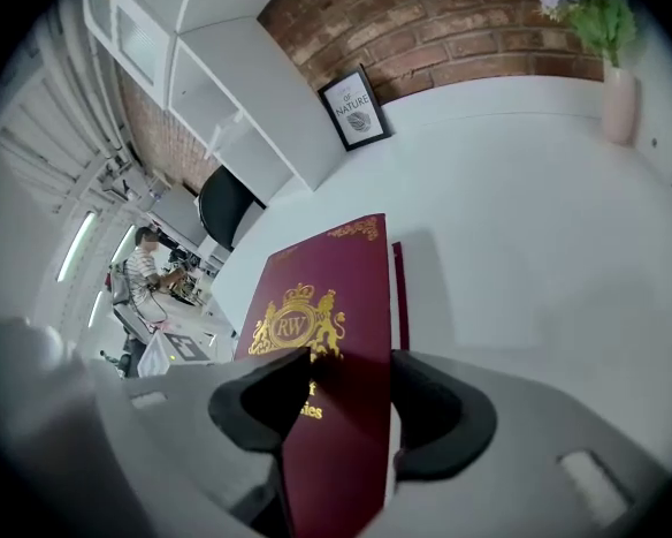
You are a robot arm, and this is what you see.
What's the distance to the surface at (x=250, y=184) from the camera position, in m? I'd estimate 0.550 meters.
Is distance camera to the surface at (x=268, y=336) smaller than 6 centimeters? no
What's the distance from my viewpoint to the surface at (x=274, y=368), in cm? I'd estimate 8.3 centimeters.
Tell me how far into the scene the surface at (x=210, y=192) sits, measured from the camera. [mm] Its depth is about 495 millimeters.
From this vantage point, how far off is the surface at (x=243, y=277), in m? Depth: 0.384 meters.
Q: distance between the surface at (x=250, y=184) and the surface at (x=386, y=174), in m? The distance is about 0.489 meters.
